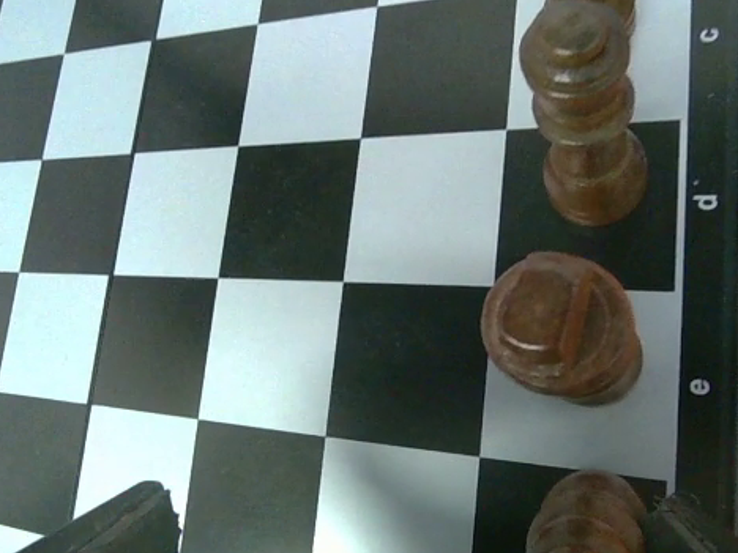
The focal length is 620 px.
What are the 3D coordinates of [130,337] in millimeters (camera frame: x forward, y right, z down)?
(149, -56, 15)

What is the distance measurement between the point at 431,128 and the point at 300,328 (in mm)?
50

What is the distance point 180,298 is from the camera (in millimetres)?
145

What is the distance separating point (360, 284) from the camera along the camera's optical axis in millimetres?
127

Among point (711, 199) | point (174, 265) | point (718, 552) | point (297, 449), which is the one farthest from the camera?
point (174, 265)

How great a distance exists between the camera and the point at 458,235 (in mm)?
121

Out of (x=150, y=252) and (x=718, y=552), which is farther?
(x=150, y=252)

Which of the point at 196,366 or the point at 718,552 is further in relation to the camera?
the point at 196,366

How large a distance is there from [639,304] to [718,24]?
0.175ft

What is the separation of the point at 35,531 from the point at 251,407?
6.6 centimetres

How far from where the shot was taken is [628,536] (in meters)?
0.08

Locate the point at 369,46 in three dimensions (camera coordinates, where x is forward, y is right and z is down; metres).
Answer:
(0.139, 0.000, -0.051)

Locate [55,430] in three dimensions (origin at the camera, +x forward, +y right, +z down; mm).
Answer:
(152, -76, 38)

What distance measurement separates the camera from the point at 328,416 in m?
0.12

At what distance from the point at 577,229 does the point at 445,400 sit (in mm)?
40

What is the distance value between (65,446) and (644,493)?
0.425 ft

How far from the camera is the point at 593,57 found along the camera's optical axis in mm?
70

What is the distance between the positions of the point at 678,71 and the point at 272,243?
88 millimetres

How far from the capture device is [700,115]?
4.22 inches

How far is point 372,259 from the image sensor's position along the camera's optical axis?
127 mm

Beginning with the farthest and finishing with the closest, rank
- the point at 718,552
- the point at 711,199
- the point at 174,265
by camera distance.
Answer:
1. the point at 174,265
2. the point at 711,199
3. the point at 718,552

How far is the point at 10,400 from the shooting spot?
0.528 ft

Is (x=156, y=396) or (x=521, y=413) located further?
(x=156, y=396)
